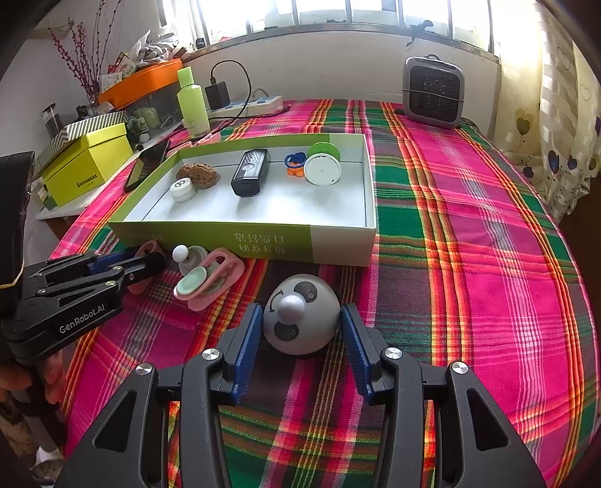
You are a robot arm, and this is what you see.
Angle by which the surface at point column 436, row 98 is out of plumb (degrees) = 4°
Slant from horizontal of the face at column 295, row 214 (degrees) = 2°
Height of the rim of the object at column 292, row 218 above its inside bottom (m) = 0.04 metres
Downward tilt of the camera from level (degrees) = 47°
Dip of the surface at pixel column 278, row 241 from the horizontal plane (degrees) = 88°
